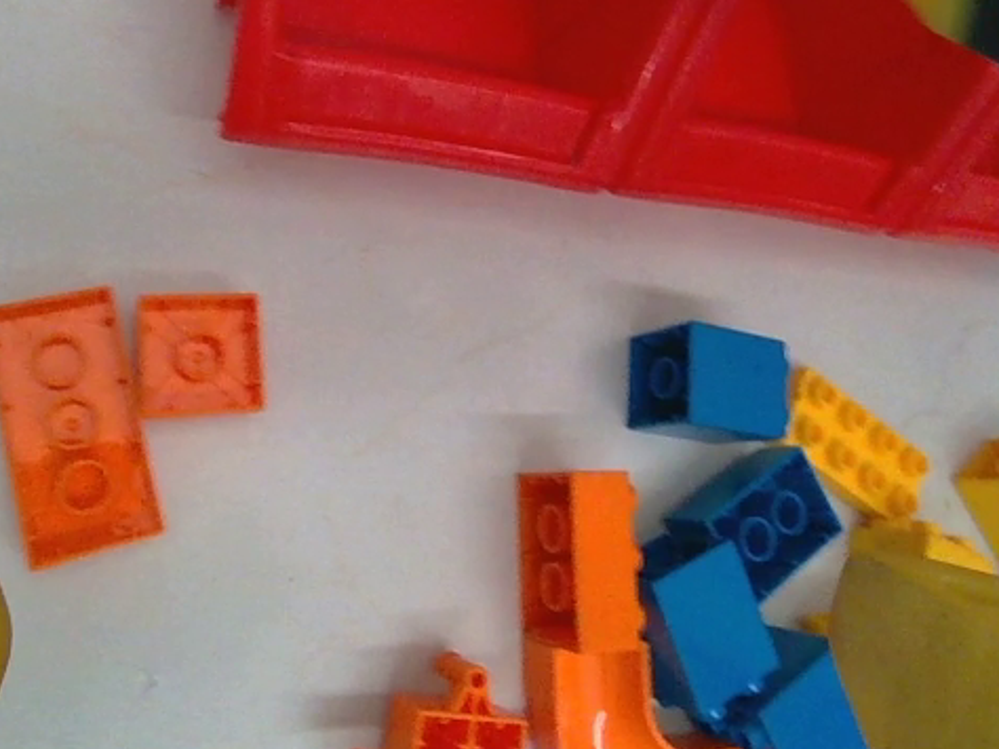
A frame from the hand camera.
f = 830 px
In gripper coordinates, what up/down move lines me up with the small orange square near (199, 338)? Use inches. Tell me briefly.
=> Move 1.4 in down.
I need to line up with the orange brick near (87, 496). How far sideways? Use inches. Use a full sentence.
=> For the fingers to line up with the orange brick near (87, 496), the hand should shift 3.2 in left.
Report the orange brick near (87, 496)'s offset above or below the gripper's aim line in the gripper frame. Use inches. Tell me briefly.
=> It's 2.4 in down.
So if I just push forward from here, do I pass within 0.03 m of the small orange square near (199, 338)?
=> no
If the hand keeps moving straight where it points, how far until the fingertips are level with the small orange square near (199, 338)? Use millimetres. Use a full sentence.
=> The gripper's remaining advance to be level with the small orange square near (199, 338) is 123 mm.
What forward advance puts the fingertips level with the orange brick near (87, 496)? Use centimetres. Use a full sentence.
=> The approach depth from the fingertips to the orange brick near (87, 496) is about 9.1 cm.
